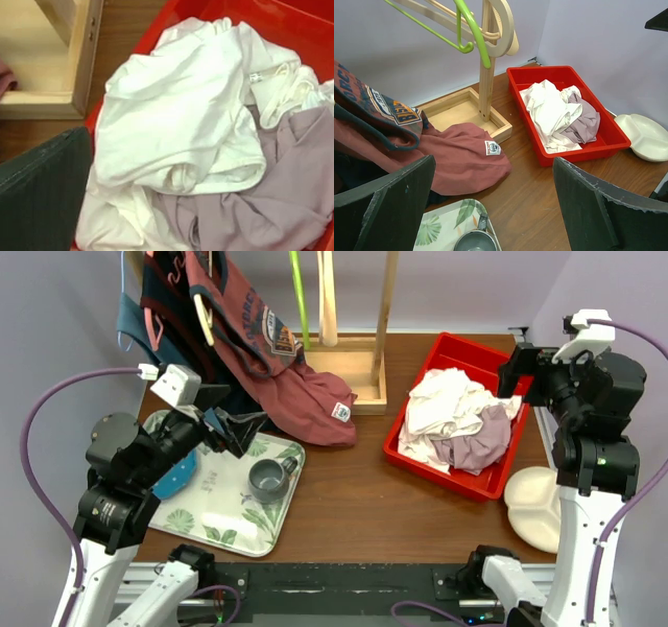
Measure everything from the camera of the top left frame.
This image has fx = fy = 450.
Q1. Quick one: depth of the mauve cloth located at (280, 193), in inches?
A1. 17.7 inches.

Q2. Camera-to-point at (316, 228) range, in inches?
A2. 17.4 inches.

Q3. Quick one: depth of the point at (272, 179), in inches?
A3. 17.9 inches.

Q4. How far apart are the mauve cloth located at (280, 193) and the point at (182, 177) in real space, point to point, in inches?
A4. 4.0 inches.

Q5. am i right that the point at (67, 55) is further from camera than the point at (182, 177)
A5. Yes.

